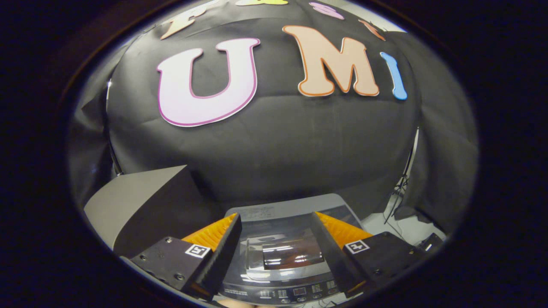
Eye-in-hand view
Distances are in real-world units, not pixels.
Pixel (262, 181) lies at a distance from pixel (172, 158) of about 10.3 inches.
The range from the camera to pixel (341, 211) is 14.0 inches.
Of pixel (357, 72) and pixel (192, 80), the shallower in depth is pixel (192, 80).
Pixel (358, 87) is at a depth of 13.1 inches.
